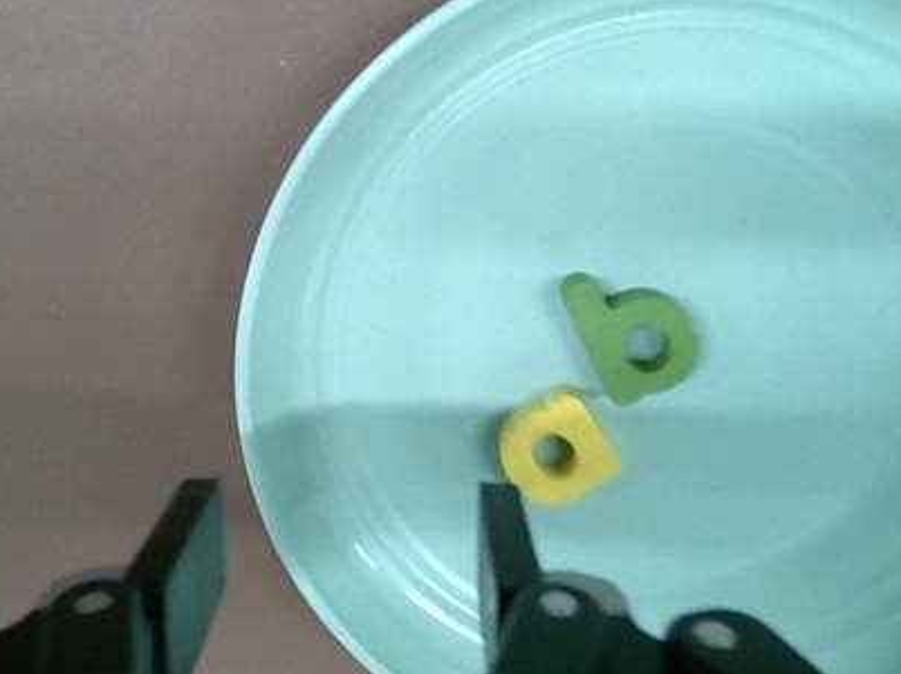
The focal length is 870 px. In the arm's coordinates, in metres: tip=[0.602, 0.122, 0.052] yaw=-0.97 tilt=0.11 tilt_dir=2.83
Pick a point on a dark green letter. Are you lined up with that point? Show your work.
Dark green letter: pixel (633, 337)
Spot straight below the gripper: (381, 426)
Gap right in the image ≈ 0.060 m
Gap up in the image ≈ 0.023 m
Image right, in the arm's axes = (cos(yaw), sin(yaw)) = (cos(-0.97), sin(-0.97)) = (0.565, -0.825)
Image up, in the arm's axes = (-sin(yaw), cos(yaw)) = (0.825, 0.565)
Move = gap right × image right + gap up × image up = 0.060 × (0.565, -0.825) + 0.023 × (0.825, 0.565) = (0.053, -0.037) m
Target = tip + move = (0.602, 0.122) + (0.053, -0.037) = (0.655, 0.085) m
Distance to move = √(0.053² + (-0.037)²) = 0.065 m
Lined up (within 0.02 m)? 0.065 ≥ 0.02, so no
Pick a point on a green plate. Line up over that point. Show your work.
Green plate: pixel (855, 79)
Spot straight below the gripper: (381, 426)
Gap right in the image ≈ 0.103 m
Gap up in the image ≈ 0.082 m
Image right, in the arm's axes = (cos(yaw), sin(yaw)) = (cos(-0.97), sin(-0.97)) = (0.565, -0.825)
Image up, in the arm's axes = (-sin(yaw), cos(yaw)) = (0.825, 0.565)
Move = gap right × image right + gap up × image up = 0.103 × (0.565, -0.825) + 0.082 × (0.825, 0.565) = (0.126, -0.039) m
Target = tip + move = (0.602, 0.122) + (0.126, -0.039) = (0.728, 0.083) m
Distance to move = √(0.126² + (-0.039)²) = 0.132 m
Lined up already (within 0.02 m)? 0.132 ≥ 0.02, so no
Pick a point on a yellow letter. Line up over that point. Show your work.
Yellow letter: pixel (561, 444)
Spot straight below the gripper: (381, 426)
Gap right in the image ≈ 0.043 m
Gap up in the image ≈ -0.006 m
Image right, in the arm's axes = (cos(yaw), sin(yaw)) = (cos(-0.97), sin(-0.97)) = (0.565, -0.825)
Image up, in the arm's axes = (-sin(yaw), cos(yaw)) = (0.825, 0.565)
Move = gap right × image right + gap up × image up = 0.043 × (0.565, -0.825) + (-0.006) × (0.825, 0.565) = (0.019, -0.039) m
Target = tip + move = (0.602, 0.122) + (0.019, -0.039) = (0.621, 0.083) m
Distance to move = √(0.019² + (-0.039)²) = 0.043 m
Lined up already (within 0.02 m)? 0.043 ≥ 0.02, so no
